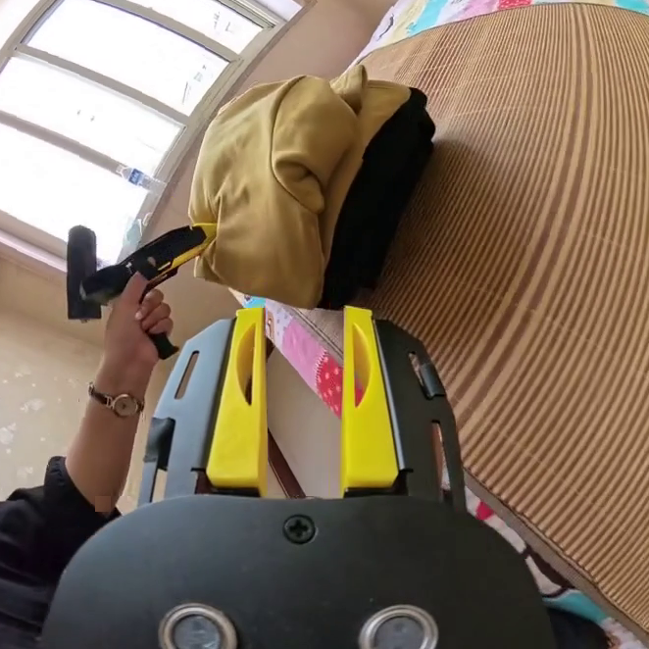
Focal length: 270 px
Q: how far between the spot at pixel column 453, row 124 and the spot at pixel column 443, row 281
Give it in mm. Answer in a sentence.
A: They're about 259 millimetres apart.
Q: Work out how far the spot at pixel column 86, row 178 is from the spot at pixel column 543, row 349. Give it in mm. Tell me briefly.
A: ~1552 millimetres
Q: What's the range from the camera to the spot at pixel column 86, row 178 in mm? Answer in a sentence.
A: I'd say 835 millimetres.
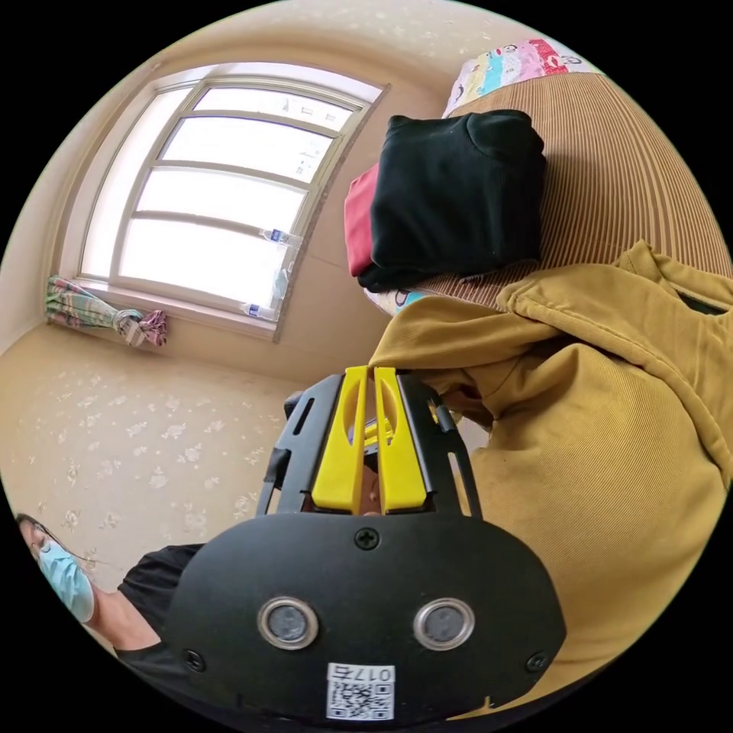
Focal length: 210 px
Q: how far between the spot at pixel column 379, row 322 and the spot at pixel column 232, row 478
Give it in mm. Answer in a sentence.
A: They're about 1116 millimetres apart.
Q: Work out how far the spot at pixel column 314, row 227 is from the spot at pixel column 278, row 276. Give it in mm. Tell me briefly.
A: ~344 millimetres
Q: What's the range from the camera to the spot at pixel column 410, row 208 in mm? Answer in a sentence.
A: I'd say 228 millimetres.
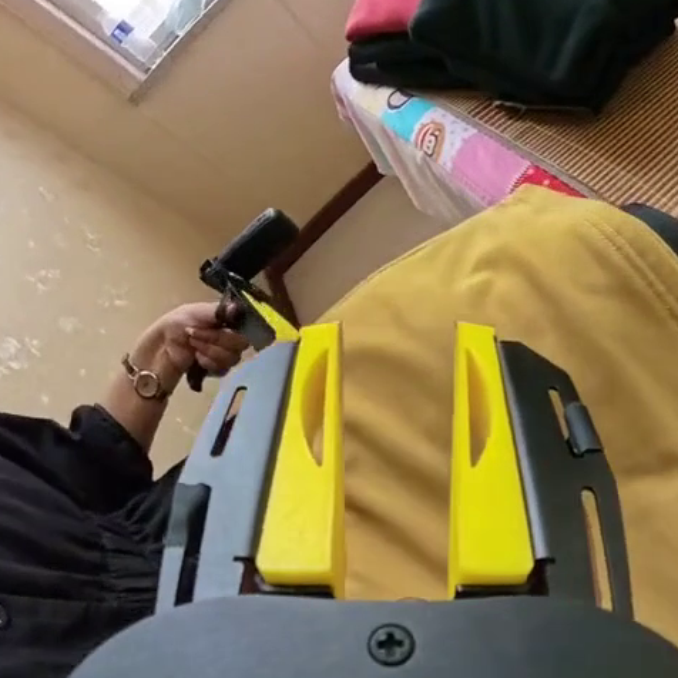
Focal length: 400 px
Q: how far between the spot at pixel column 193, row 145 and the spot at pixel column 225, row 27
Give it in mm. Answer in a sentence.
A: They're about 386 millimetres apart.
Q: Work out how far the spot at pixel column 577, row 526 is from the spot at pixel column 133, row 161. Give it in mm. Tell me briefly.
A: ~1424 millimetres
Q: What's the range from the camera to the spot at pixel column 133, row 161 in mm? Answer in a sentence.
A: I'd say 1136 millimetres.
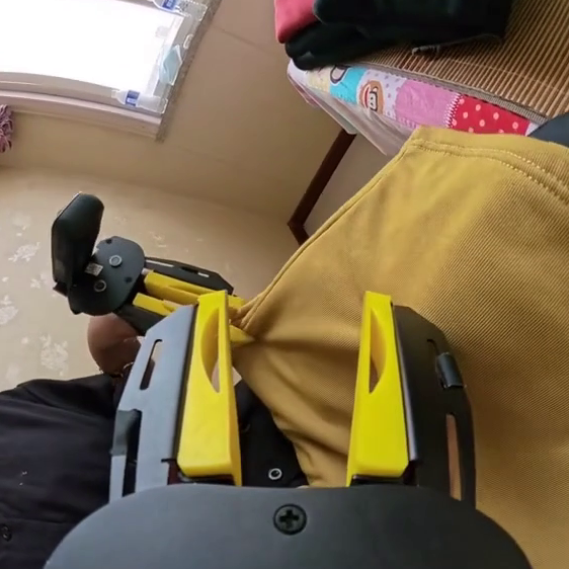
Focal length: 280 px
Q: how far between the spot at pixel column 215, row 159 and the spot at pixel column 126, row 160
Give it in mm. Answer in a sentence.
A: They're about 399 millimetres apart.
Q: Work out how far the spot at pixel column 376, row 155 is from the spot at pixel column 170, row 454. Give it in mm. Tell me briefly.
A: ~1372 millimetres
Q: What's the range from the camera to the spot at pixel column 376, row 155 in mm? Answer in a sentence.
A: I'd say 1191 millimetres.
